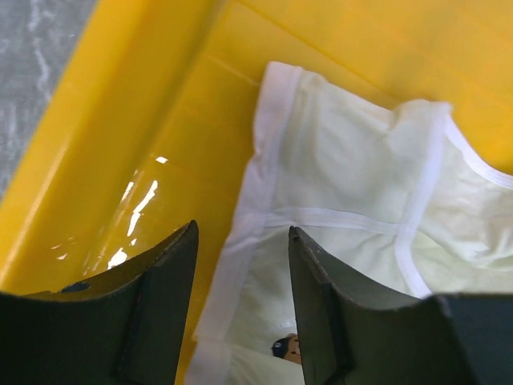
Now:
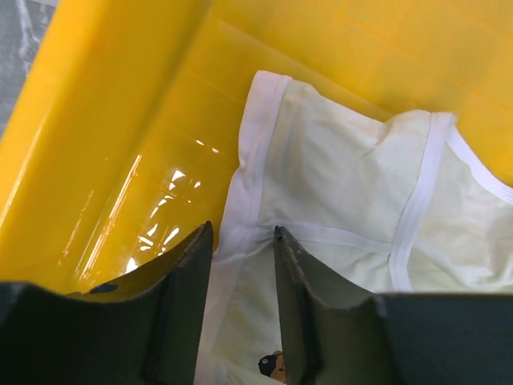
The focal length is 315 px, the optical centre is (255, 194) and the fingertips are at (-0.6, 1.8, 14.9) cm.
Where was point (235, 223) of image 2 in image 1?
[249, 209]
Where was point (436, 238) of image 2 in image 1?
[436, 218]
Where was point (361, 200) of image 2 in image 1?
[373, 183]
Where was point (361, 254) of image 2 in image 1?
[368, 236]
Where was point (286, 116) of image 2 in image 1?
[301, 105]
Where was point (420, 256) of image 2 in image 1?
[421, 234]
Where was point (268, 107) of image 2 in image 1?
[283, 97]
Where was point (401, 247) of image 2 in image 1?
[408, 228]
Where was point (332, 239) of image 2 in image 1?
[342, 222]
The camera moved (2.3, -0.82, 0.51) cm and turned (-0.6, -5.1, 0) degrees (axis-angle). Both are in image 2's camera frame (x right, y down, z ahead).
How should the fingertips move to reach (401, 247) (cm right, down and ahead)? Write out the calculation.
Match in image 1: (408, 228)
Lens distortion: small
With the camera's turn undone = (408, 228) rotated by (0.6, 5.1, 0) degrees = (444, 226)
Shift in x = 444 - 401 = 43 px
Pixels from centre = 444 - 255 = 189 px
Depth = (focal length * move right - pixels from centre * move ahead) / shift = (315 * 2.3 - 189 * 0.51) / 43 = (724.5 - 96.39) / 43 = 628.11 / 43 = 14.6 cm
Right of the camera = (x - centre x) * depth / focal length = (401 - 255) * 14.6 / 315 = 6.8 cm
Down from the camera = (y - centre y) * depth / focal length = (247 - 194) * 14.6 / 315 = 2.5 cm
Offset = (right, down, depth) - fingertips = (6.8, 2.5, 14.6) - (-0.6, 1.8, 14.9) = (7.4, 0.7, -0.3) cm
Between the fingers? no
